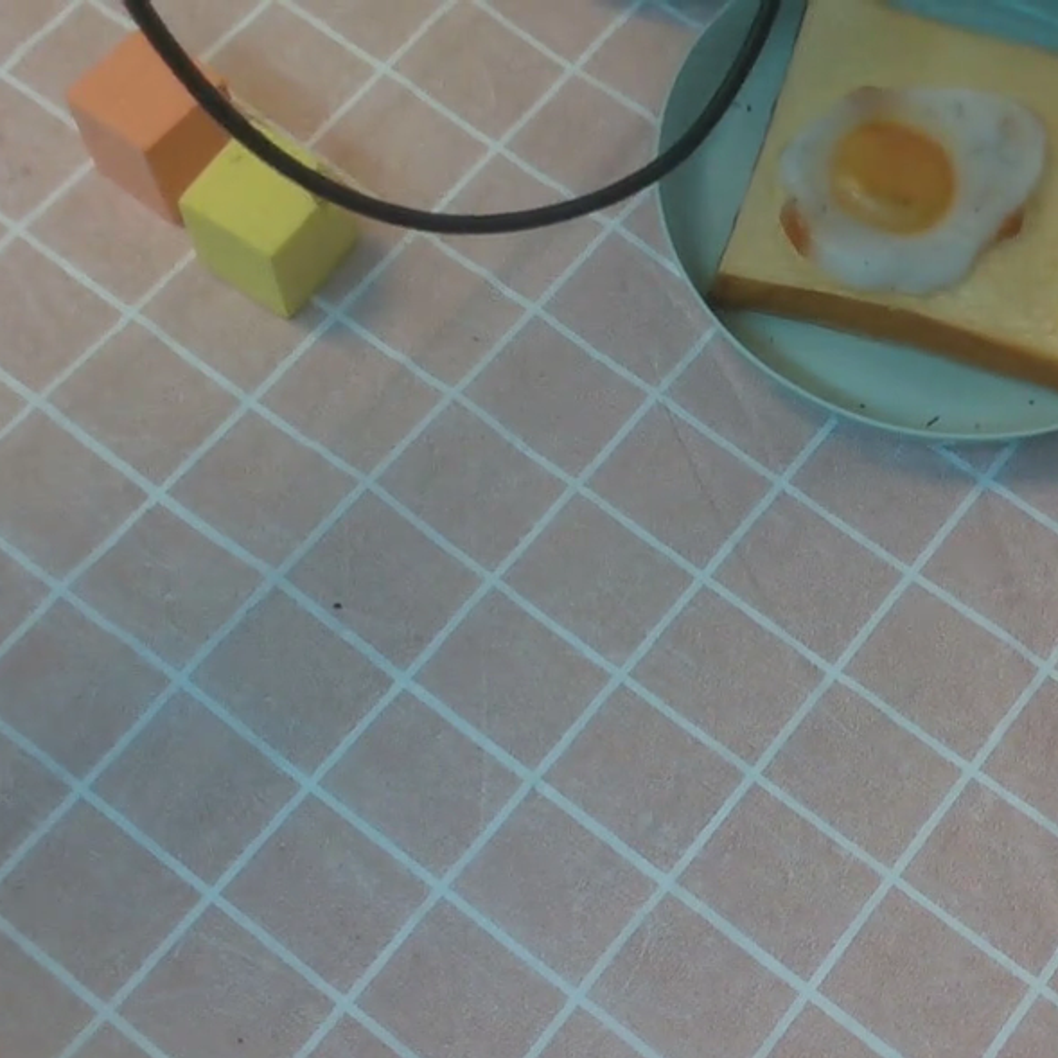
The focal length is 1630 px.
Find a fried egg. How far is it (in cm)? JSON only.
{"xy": [913, 173], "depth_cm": 50.2}
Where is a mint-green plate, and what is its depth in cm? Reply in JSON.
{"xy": [888, 383], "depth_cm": 50.6}
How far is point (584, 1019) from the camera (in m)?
0.439
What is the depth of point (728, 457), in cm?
49.9
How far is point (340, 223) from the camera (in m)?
0.503
